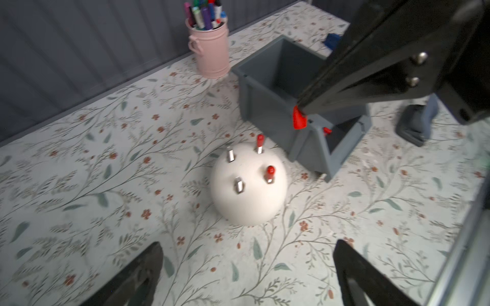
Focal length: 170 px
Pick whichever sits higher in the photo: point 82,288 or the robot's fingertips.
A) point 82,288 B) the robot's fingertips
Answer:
B
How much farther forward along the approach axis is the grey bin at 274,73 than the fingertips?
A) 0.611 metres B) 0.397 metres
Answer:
B
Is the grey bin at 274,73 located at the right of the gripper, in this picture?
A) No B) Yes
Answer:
B
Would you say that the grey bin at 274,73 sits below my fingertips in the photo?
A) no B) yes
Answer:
A
